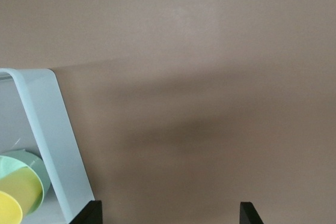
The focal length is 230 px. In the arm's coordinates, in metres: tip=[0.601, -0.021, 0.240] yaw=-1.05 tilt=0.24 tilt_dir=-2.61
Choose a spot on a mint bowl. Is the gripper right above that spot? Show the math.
Mint bowl: at (26, 166)
Where the gripper would land: (180, 107)
Offset right in the picture ≈ -0.263 m
Offset up in the picture ≈ -0.088 m
Picture right, in the arm's axes = (cos(yaw), sin(yaw)) = (cos(-1.05), sin(-1.05)) = (0.498, -0.867)
Picture up, in the arm's axes = (-sin(yaw), cos(yaw)) = (0.867, 0.498)
Move = offset right * picture right + offset up * picture up = -0.263 * (0.498, -0.867) + (-0.088) * (0.867, 0.498) = (-0.207, 0.184) m
New position = tip + move = (0.601, -0.021) + (-0.207, 0.184) = (0.394, 0.163) m
Length of the move = sqrt((-0.207)^2 + 0.184^2) = 0.277 m
Lined up (within 0.02 m)? 0.277 >= 0.02, so no
